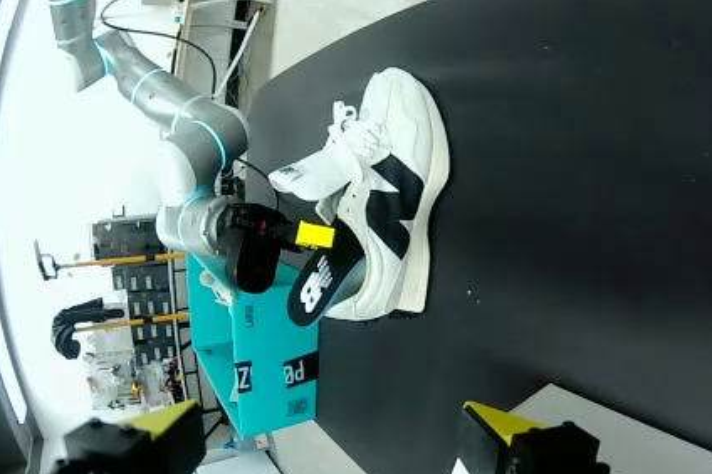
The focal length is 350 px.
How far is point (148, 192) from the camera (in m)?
2.867
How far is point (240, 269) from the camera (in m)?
0.436
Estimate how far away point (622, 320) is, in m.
0.210
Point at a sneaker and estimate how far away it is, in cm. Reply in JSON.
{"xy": [383, 158], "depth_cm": 33.5}
